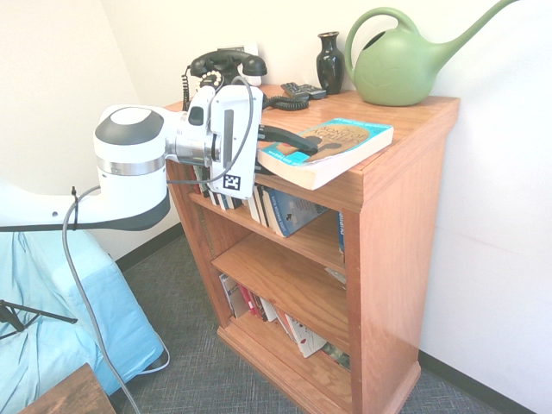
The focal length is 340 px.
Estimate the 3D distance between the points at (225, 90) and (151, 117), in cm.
11.5
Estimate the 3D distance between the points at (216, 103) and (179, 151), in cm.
10.0
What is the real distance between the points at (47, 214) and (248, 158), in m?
0.301
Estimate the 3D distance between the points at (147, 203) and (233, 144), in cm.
16.3
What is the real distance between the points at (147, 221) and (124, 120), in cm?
15.0
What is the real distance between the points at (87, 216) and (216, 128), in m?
0.230
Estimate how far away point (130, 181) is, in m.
0.476
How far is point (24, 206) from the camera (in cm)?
45.0
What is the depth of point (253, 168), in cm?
58.1
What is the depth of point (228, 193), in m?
0.617
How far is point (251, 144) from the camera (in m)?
0.549
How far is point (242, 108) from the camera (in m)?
0.513
